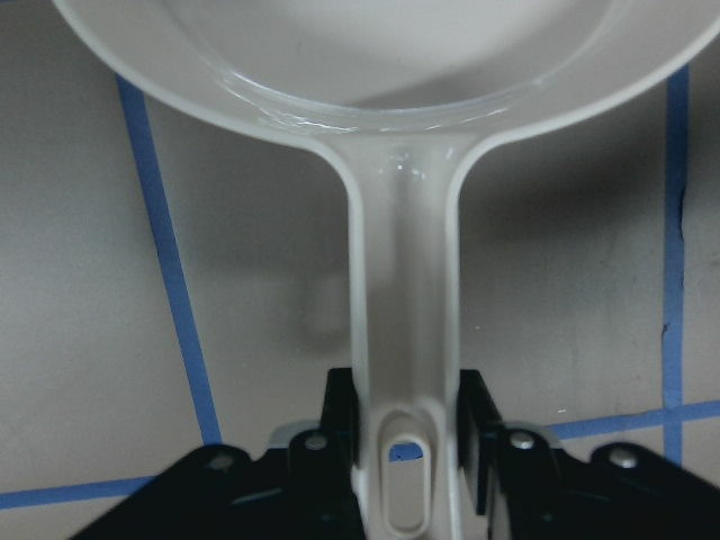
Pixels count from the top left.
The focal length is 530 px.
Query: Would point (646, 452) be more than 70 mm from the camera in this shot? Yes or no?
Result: yes
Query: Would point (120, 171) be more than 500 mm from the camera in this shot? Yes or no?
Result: no
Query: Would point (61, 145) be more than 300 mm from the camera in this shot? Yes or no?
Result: no
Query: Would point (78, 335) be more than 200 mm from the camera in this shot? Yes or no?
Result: yes
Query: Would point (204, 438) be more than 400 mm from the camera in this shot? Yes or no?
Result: no
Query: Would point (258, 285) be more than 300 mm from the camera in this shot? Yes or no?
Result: no
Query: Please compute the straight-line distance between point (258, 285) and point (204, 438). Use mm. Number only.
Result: 87
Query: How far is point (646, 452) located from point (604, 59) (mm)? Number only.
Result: 129
